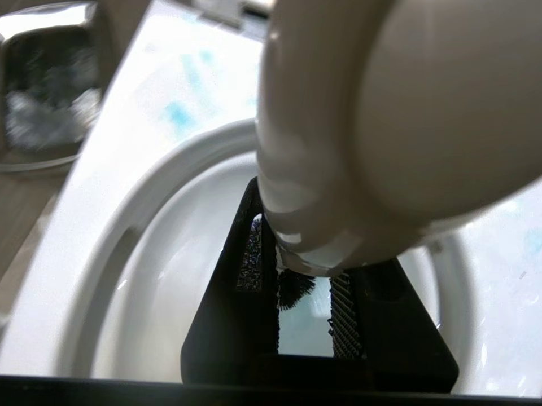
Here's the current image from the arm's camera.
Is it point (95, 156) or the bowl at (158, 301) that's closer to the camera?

point (95, 156)

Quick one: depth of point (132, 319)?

33.9 cm

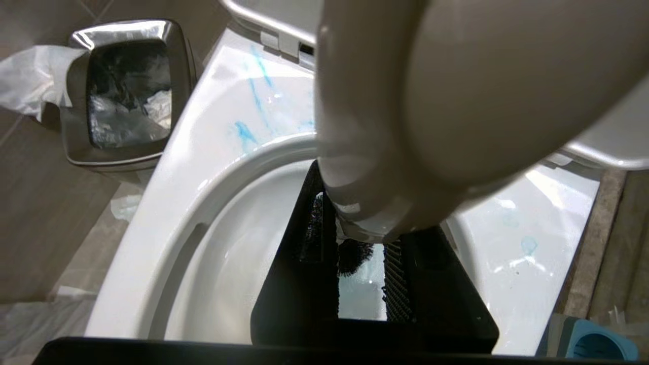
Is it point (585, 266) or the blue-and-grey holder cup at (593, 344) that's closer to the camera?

the blue-and-grey holder cup at (593, 344)

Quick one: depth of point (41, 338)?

53.2 cm

